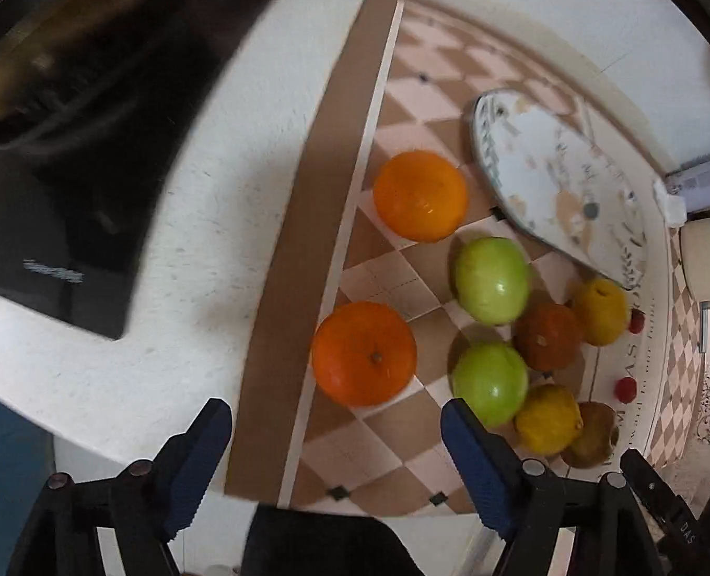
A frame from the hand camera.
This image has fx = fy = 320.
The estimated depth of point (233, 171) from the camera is 20 centimeters.
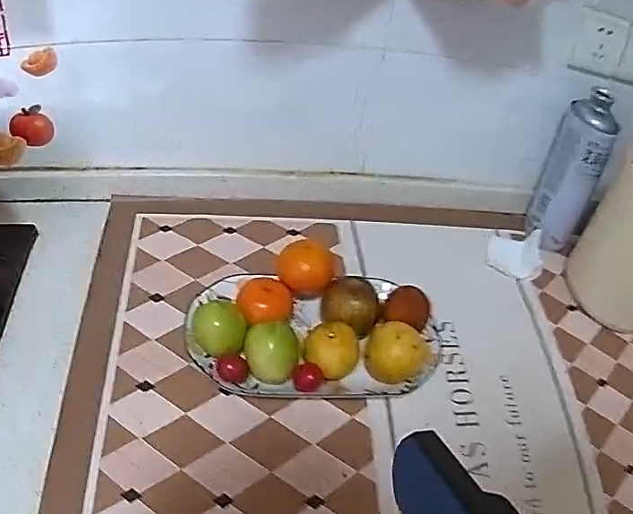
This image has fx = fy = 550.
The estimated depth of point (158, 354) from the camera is 55 centimeters.
